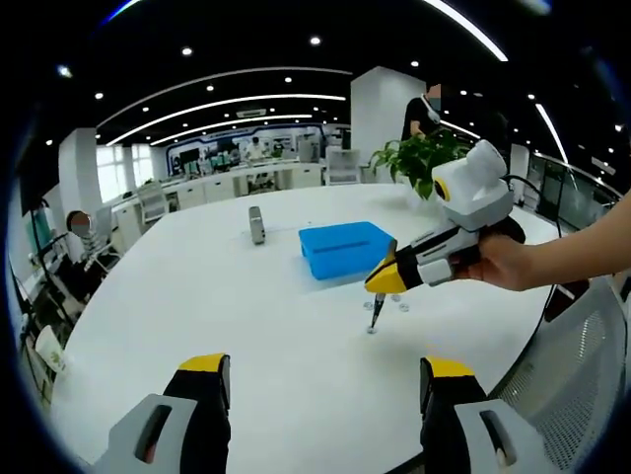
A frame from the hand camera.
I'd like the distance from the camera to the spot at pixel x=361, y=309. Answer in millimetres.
296 mm
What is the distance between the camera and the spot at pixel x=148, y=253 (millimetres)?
471 mm
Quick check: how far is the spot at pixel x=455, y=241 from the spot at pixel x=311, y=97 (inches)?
209.2 in
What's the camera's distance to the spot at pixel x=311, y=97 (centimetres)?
387.8 cm
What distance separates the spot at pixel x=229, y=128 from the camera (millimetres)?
4434 mm
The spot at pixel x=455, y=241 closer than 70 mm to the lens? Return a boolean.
false
